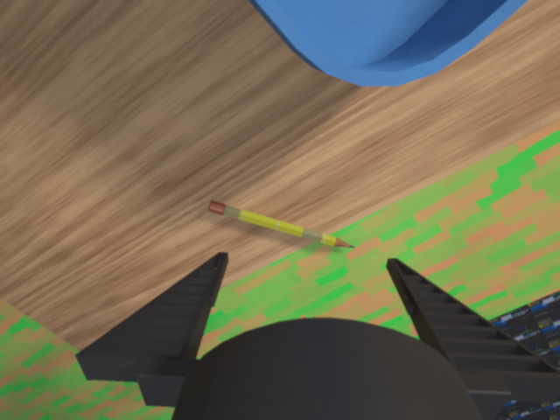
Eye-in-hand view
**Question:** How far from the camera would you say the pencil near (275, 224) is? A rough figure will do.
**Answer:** It's about 204 millimetres away.

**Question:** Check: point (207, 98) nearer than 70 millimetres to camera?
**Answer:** No

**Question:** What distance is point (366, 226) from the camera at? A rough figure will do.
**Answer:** It's 214 millimetres away.

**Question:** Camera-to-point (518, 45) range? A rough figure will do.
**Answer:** Around 156 millimetres.

